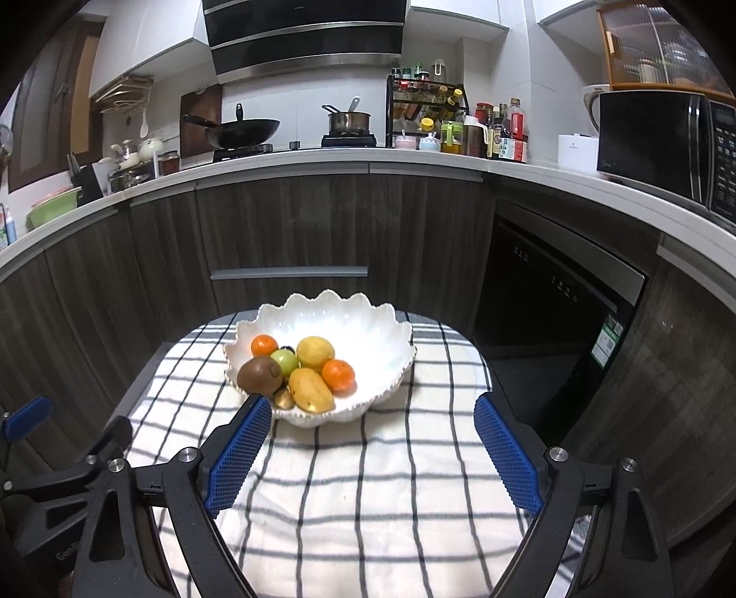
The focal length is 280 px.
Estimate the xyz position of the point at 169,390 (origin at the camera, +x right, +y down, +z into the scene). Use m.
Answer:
(-0.344, 0.124, 0.380)

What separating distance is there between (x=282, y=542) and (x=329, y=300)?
15.99 inches

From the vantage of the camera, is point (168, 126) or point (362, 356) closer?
point (362, 356)

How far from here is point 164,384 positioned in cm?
38.8

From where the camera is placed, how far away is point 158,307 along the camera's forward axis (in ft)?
3.266

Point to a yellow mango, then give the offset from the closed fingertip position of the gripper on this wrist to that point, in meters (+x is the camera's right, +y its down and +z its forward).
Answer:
[311,388], offset (-0.082, 0.058, 0.233)

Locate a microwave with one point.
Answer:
(666, 138)

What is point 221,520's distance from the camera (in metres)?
0.220

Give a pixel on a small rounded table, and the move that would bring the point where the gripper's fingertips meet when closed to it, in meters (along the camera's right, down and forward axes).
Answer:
(368, 506), offset (-0.005, 0.170, 0.131)

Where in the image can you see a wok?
(243, 128)

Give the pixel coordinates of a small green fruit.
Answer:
(284, 361)

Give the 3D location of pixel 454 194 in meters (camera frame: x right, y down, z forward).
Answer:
(0.258, -0.386, 0.810)

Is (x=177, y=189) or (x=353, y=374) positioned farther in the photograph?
(x=177, y=189)

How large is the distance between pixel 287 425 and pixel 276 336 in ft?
0.594

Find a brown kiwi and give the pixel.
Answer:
[260,375]

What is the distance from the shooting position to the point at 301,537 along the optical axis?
21.9 centimetres

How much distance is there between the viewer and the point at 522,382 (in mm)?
667

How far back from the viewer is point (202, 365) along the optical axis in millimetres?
443

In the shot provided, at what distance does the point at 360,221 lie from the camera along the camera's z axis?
0.858 m

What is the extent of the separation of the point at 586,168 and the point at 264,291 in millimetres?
1156

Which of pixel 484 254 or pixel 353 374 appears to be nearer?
pixel 353 374

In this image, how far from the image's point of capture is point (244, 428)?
0.086 m

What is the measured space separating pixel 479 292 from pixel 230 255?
905 millimetres
